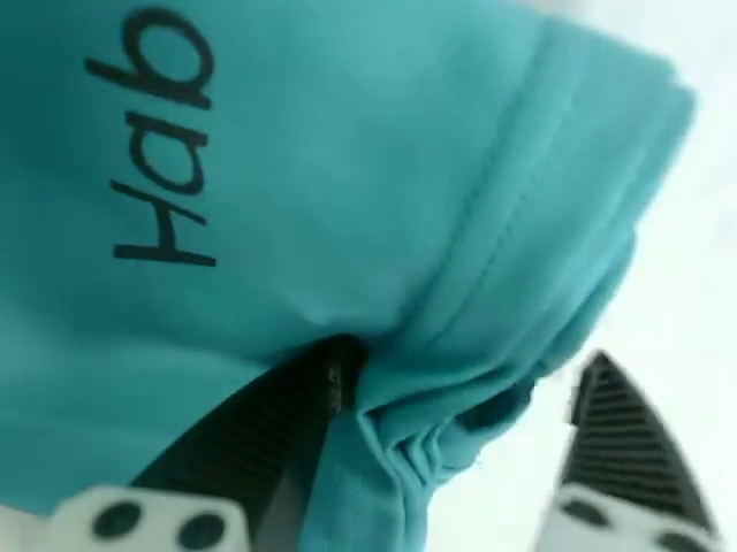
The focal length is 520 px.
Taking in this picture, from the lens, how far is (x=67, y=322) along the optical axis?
12.7cm

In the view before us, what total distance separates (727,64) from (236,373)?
0.13 metres

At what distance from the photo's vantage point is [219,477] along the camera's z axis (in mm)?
84

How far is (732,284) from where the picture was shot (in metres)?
0.13

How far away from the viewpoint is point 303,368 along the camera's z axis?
0.11 meters

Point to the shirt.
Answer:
(321,171)

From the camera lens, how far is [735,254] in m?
0.12

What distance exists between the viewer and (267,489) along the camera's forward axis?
0.08m

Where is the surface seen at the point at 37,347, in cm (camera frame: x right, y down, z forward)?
(-8.0, 2.0, 12.9)

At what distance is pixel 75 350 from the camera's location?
13.0 centimetres

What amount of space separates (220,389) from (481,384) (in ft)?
0.22

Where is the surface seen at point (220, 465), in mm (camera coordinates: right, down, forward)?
(-23, 33, 87)

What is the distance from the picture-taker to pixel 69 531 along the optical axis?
0.231ft
